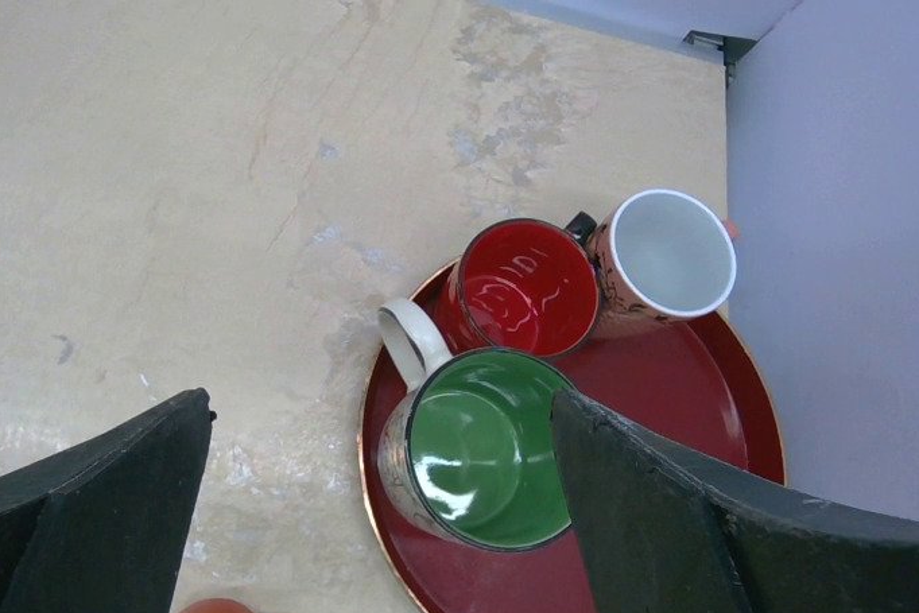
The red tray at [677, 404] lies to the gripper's right.
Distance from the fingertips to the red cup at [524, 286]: 11in.
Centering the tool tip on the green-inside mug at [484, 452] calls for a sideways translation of 3in right.
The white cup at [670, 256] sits 12in from the gripper's fingertips.
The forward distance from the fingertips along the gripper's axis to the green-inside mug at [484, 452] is 5in.
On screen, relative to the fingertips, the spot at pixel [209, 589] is lower.
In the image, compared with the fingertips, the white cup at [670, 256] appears higher.
